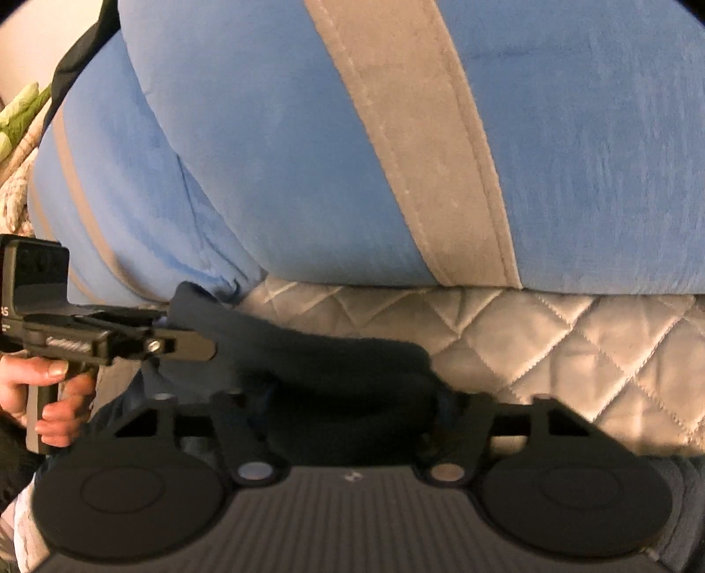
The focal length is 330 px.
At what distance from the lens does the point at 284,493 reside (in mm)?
50

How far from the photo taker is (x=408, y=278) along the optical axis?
0.171 meters

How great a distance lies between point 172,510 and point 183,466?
1.2cm

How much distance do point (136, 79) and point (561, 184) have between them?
29.4 cm

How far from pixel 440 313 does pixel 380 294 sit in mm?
48

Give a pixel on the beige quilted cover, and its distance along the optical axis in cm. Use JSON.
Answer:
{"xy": [551, 347], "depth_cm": 13.9}

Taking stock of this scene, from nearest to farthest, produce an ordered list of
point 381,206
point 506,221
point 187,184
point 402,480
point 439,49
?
point 402,480 < point 439,49 < point 506,221 < point 381,206 < point 187,184

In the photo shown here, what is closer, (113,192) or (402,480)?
(402,480)

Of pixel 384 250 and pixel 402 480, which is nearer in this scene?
pixel 402 480

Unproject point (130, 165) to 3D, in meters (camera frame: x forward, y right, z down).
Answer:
(0.212, -0.184, -0.111)

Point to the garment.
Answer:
(335, 366)

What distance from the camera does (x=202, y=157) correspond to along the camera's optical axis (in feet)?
0.533

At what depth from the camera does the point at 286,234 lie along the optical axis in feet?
0.574

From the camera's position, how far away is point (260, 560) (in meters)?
0.035

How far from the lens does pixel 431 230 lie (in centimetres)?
13.0

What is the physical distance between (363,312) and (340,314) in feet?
0.060

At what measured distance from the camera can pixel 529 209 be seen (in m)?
0.102

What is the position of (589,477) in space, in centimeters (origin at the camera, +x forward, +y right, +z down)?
(4.5, 4.8, 3.6)

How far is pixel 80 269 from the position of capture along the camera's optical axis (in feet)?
1.157
